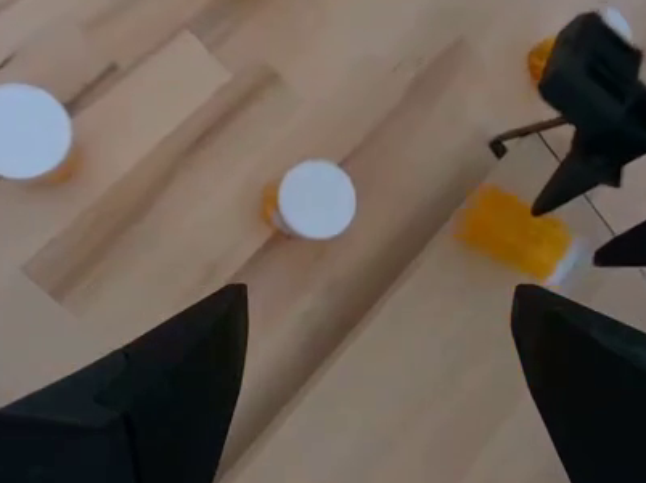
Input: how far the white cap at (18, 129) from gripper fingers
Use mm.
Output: approx 220mm
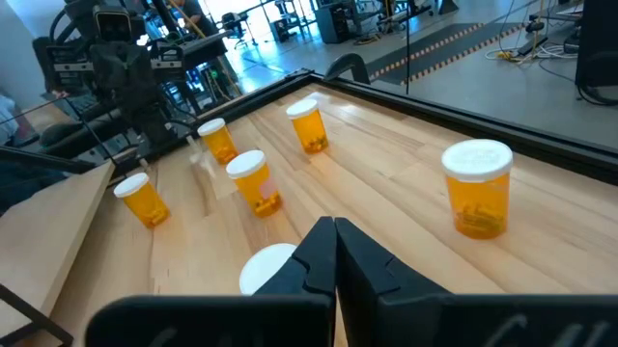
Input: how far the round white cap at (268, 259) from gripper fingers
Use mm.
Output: approx 108mm
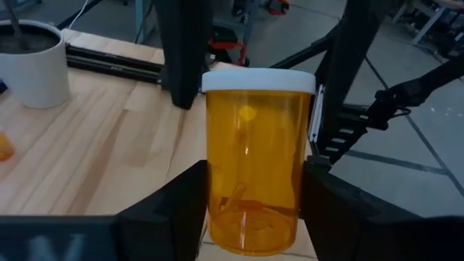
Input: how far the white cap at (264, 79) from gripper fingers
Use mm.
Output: approx 47mm
